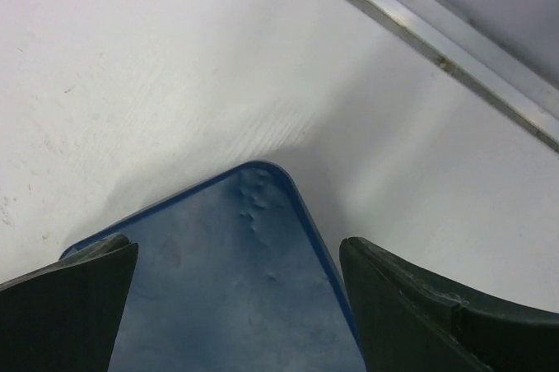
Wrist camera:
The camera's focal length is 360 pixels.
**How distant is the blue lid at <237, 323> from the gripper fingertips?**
The distance from the fingertips to the blue lid at <237, 323> is 10.1cm.

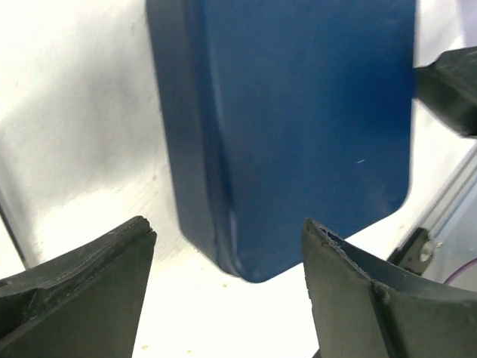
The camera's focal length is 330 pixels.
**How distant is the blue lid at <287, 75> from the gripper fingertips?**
The distance from the fingertips to the blue lid at <287, 75> is 8.8cm.

